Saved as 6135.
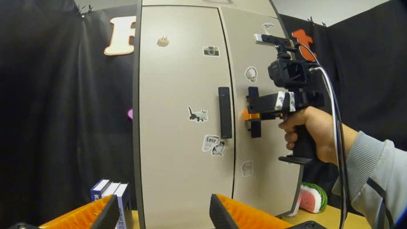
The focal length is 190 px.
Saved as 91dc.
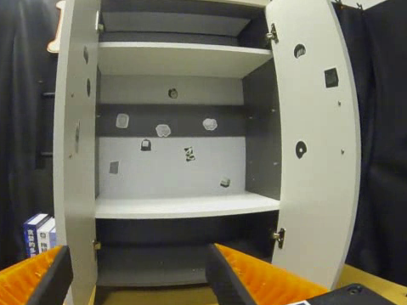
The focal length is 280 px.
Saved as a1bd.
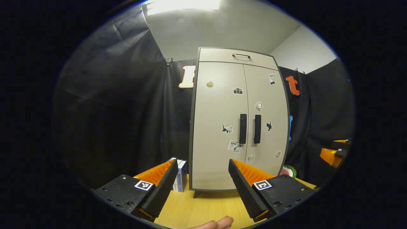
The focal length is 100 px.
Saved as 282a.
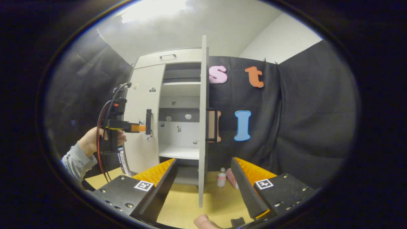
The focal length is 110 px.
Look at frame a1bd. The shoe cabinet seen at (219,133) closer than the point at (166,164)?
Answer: No.
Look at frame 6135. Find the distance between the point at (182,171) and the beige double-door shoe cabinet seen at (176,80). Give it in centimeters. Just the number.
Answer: 26.7
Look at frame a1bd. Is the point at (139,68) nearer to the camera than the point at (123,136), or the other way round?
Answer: point at (123,136)
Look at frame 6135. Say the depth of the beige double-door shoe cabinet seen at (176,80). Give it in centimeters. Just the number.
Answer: 45.8
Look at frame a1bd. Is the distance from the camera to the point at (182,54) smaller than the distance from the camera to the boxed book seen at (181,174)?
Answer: No.
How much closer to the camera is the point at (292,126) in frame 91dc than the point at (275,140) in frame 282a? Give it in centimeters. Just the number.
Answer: 21.4
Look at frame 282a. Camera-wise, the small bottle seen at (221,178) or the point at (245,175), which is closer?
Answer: point at (245,175)
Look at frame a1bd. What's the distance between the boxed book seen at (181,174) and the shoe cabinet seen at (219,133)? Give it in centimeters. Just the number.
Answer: 36.3
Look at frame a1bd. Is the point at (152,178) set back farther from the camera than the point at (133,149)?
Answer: No.
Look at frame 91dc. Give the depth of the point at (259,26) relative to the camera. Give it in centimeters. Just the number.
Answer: 68.8
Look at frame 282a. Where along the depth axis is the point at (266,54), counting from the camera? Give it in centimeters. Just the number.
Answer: 101.8
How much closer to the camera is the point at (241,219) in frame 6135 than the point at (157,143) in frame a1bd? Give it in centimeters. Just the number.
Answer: 69.8
